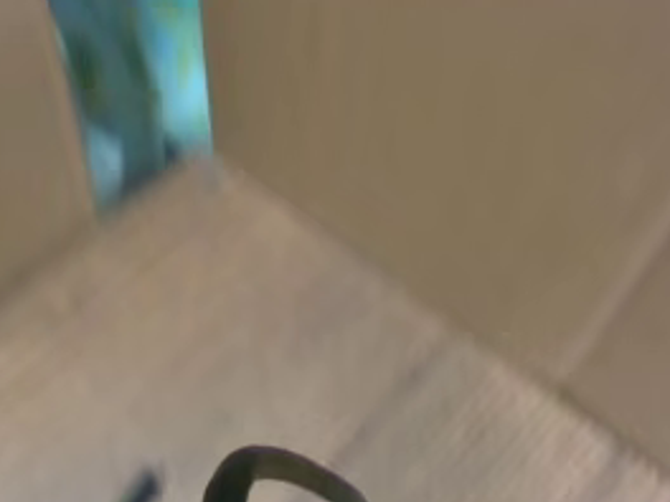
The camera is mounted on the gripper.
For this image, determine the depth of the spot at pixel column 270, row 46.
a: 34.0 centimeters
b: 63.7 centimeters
a
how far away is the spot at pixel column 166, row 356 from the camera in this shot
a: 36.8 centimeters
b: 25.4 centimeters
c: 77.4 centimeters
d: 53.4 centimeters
a
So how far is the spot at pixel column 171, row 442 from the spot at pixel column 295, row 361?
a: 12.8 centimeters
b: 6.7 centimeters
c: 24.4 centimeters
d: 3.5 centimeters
b
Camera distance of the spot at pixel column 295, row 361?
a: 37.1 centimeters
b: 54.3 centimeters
a
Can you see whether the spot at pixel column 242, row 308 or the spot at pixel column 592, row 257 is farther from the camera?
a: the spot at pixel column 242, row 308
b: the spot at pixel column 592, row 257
a
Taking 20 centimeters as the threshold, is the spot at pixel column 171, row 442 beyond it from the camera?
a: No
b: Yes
b
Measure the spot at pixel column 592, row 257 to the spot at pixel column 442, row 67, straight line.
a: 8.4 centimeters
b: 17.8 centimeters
a
